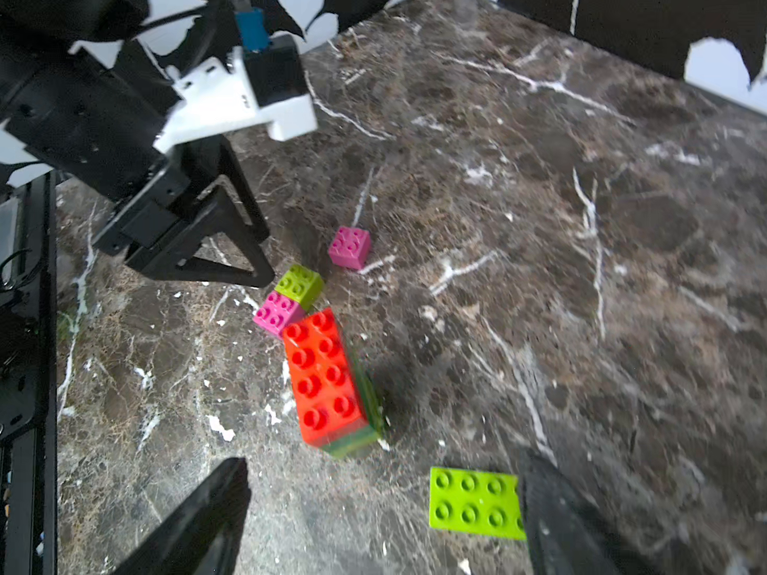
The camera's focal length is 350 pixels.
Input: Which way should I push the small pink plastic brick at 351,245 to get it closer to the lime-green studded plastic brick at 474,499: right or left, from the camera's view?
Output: right
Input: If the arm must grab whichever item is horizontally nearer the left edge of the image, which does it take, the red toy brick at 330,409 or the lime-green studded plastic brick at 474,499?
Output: the red toy brick
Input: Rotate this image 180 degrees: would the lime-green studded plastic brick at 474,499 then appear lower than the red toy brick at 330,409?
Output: no
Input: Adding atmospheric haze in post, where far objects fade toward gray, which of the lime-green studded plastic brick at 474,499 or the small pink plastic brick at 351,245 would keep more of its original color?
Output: the lime-green studded plastic brick
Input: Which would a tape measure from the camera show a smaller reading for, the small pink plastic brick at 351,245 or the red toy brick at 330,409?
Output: the red toy brick
